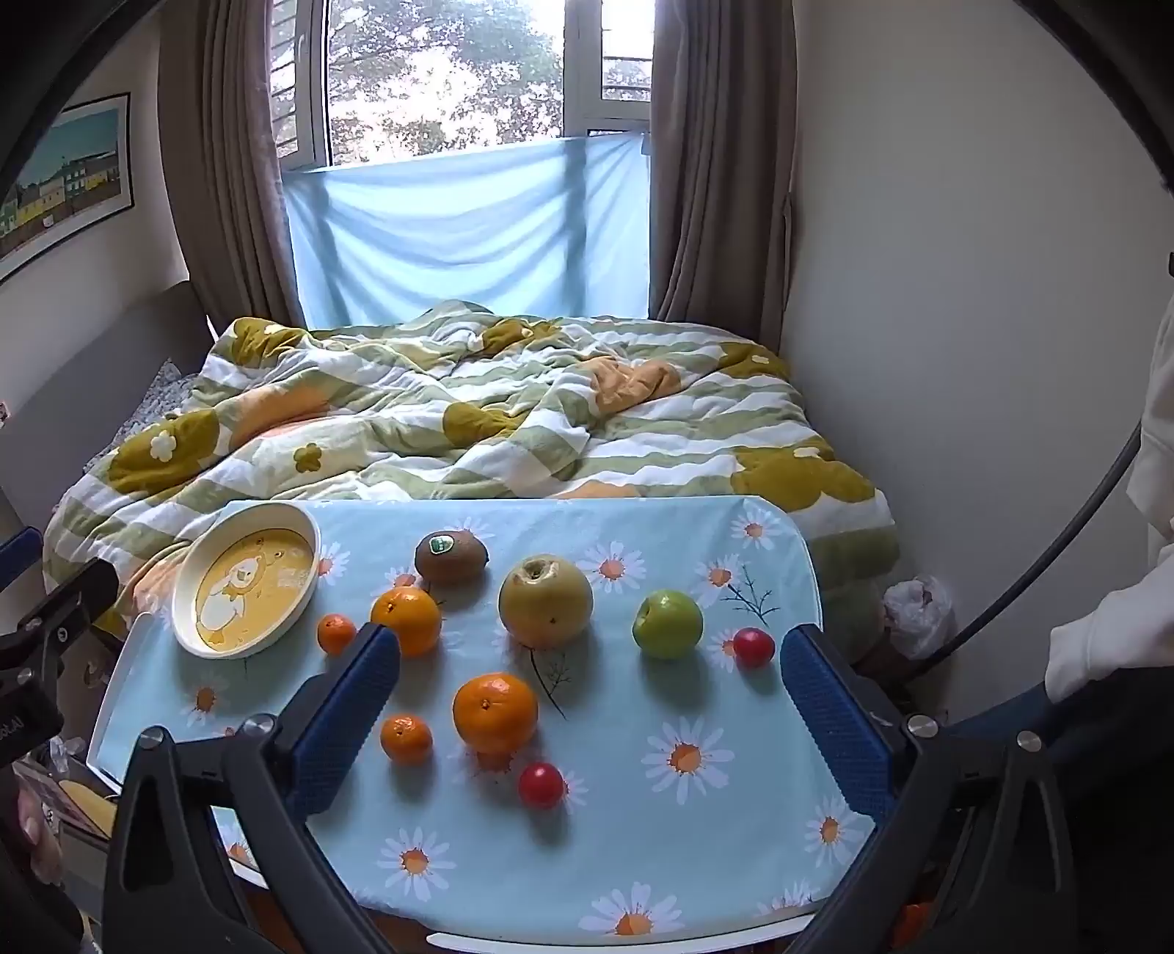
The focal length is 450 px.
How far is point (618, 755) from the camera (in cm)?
28.0
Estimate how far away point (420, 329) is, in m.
1.208
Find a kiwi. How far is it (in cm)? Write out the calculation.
Location: (450, 558)
Endpoints: (414, 557), (488, 557)
Size in pixels = 488 - 414 = 74 px
Physical size ≈ 6.6 cm
Distance = focal length * physical size / size in pixels = 450 * 6.6 / 74 = 40.1 cm
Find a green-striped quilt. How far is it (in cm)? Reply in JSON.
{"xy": [621, 395], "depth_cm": 93.9}
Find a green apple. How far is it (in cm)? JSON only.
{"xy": [670, 624], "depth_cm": 31.5}
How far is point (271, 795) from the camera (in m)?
0.046
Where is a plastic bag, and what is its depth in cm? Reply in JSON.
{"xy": [919, 607], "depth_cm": 64.1}
